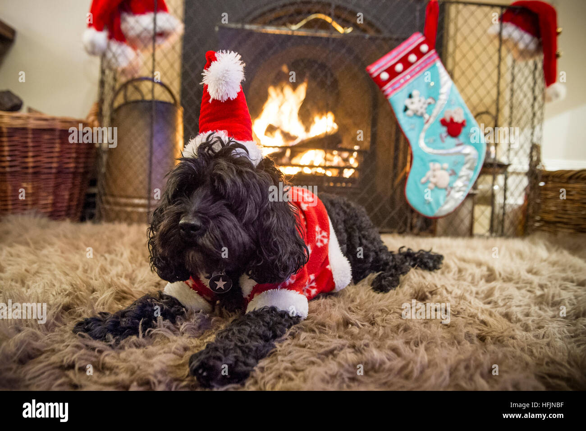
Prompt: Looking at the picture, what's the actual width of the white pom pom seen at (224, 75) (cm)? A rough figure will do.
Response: 6 cm

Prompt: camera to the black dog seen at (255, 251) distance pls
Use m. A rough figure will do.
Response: 0.59 m

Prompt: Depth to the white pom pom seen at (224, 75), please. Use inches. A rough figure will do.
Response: 24 in

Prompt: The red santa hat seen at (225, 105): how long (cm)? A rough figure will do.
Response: 18 cm

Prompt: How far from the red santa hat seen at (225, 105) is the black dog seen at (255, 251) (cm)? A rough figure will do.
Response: 24 cm

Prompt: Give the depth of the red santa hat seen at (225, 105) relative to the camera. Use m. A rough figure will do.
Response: 0.65 m

